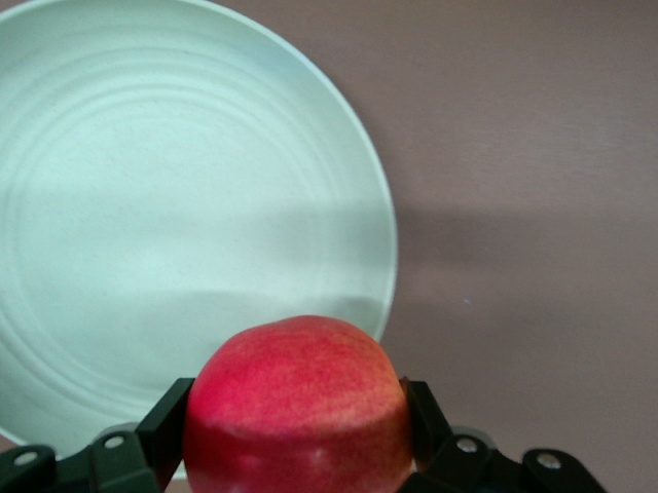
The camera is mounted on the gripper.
- For this photo, is pixel (592, 335) or pixel (26, 39) closer to the camera?
- Pretty sure it's pixel (26, 39).
- Could you figure out which of pixel (332, 23) and the red apple near (296, 405) is farther away?
- The farther one is pixel (332, 23).
- Along the viewing direction, how far away is pixel (265, 441)?
- Its depth is about 4.4 in.
